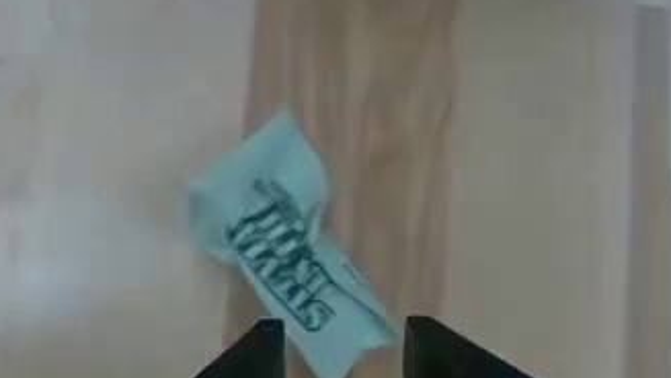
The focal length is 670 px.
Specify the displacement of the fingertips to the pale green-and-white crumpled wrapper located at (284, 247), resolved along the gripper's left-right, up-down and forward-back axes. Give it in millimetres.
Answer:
Left: 12 millimetres, then up: 6 millimetres, then forward: 31 millimetres.
